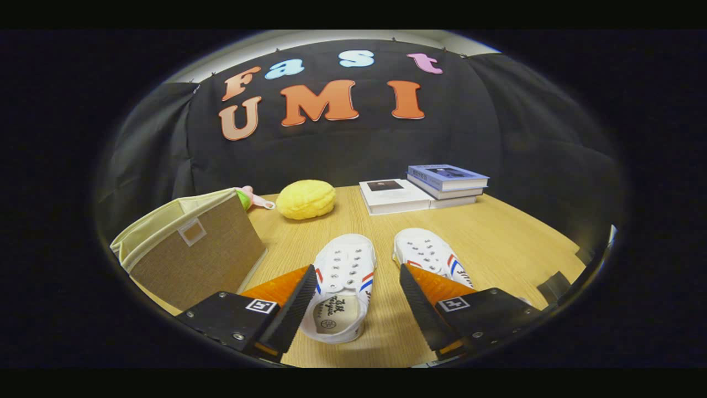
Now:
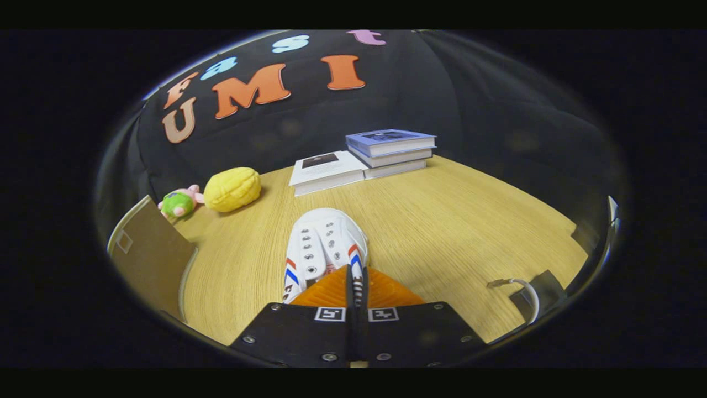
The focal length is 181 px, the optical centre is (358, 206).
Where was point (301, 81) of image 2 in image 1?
[368, 103]
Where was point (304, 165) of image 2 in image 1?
[371, 187]
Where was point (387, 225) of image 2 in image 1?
[459, 243]
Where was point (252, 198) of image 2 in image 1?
[327, 211]
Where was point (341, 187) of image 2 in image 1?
[415, 211]
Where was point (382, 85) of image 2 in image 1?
[438, 117]
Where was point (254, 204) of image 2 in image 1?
[328, 216]
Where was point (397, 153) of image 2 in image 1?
[458, 188]
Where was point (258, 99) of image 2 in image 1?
[327, 115]
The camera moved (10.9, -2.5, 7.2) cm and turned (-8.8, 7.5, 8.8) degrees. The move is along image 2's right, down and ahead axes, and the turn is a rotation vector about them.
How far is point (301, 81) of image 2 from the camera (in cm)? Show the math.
Same point in image 1: (368, 103)
Lens distortion: too large to triangulate
Depth by eye ≈ 55.1 cm
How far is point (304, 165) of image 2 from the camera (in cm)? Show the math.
Same point in image 1: (371, 187)
Lens distortion: too large to triangulate
Depth by eye ≈ 48.6 cm
